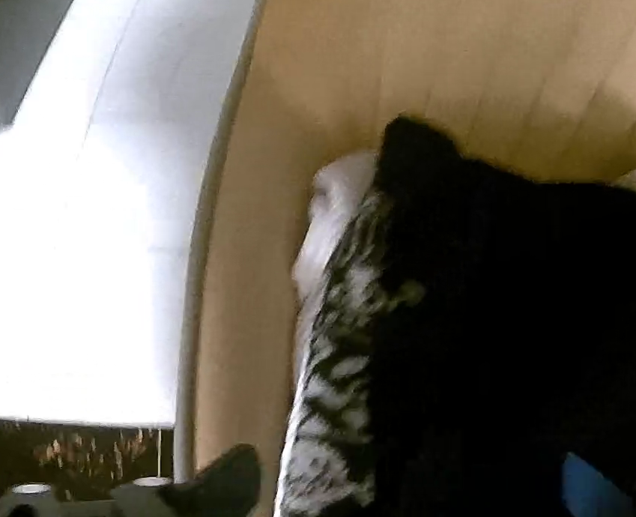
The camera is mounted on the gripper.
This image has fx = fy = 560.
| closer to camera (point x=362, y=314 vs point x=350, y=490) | point x=350, y=490 |
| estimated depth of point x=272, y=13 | 30 centimetres |
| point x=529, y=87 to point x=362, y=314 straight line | 25 centimetres |
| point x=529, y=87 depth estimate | 36 centimetres |
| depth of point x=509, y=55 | 34 centimetres |
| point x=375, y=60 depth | 33 centimetres |
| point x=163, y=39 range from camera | 114 centimetres |
